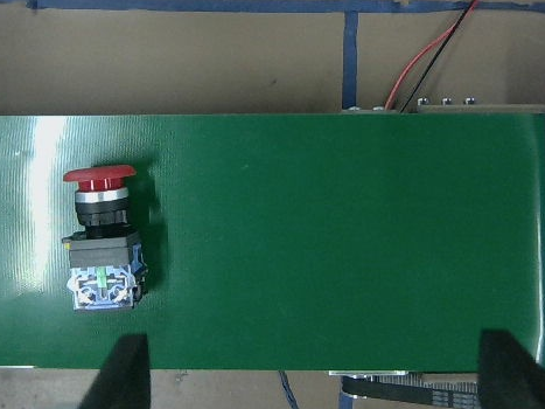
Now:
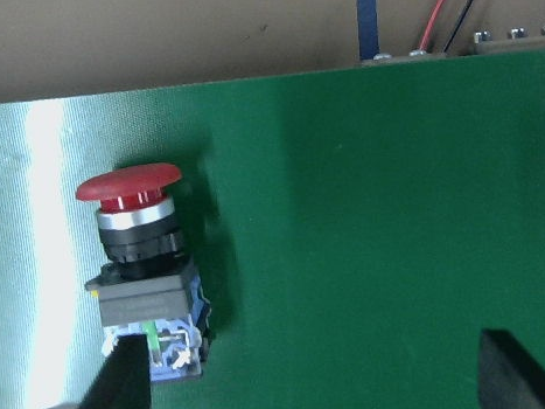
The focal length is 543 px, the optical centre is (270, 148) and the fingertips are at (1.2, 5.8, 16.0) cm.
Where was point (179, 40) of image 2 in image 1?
[209, 83]
